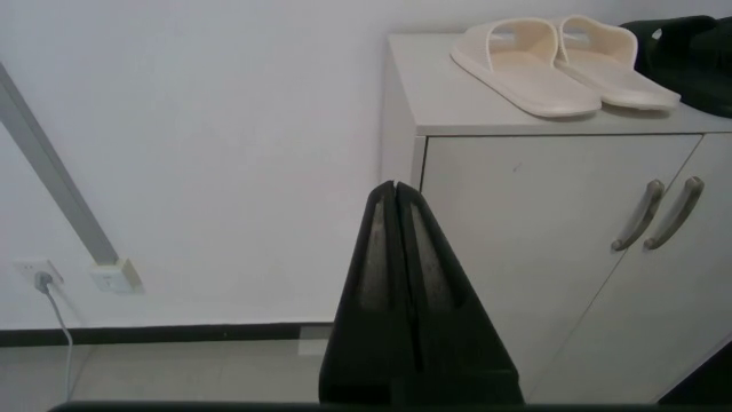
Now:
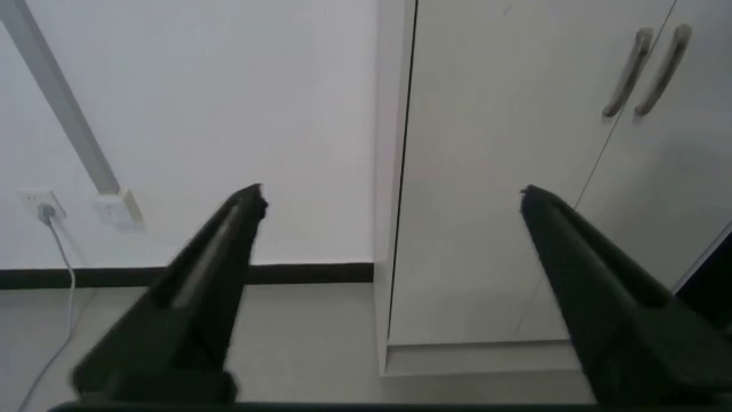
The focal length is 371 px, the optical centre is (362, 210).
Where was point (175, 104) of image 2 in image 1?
[173, 185]
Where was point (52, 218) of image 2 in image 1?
[49, 284]
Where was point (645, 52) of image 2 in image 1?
[659, 196]
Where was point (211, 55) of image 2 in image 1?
[209, 140]
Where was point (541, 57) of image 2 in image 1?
[551, 206]
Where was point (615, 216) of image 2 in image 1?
[620, 323]
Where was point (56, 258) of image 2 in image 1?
[52, 319]
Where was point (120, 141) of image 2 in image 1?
[117, 217]
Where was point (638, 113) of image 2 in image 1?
[648, 247]
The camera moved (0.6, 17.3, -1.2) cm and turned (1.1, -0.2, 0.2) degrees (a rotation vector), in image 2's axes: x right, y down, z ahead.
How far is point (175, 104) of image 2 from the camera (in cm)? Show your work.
Match in image 1: (173, 185)
Lens distortion: small
Without the rotation = (173, 185) rotated by (-1.1, 0.2, -0.2) degrees = (175, 193)
Shift in y = 193 - 104 = 89 px
Pixels from centre = 193 - 210 = -17 px
Depth = (focal length × move down - pixels from centre × move ahead) / shift = (371 × 17.3 - (-17) × (-1.2)) / 89 = (6418.3 - 20.4) / 89 = 6397.9 / 89 = 71.9 cm
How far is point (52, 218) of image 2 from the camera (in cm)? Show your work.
Match in image 1: (49, 284)
Lens distortion: small
Without the rotation = (49, 284) rotated by (-1.1, 0.2, -0.2) degrees = (50, 292)
Shift in y = 292 - 218 = 74 px
Pixels from centre = 292 - 210 = 82 px
Depth = (focal length × move down - pixels from centre × move ahead) / shift = (371 × 17.3 - 82 × (-1.2)) / 74 = (6418.3 - (-98.4)) / 74 = 6516.7 / 74 = 88.1 cm
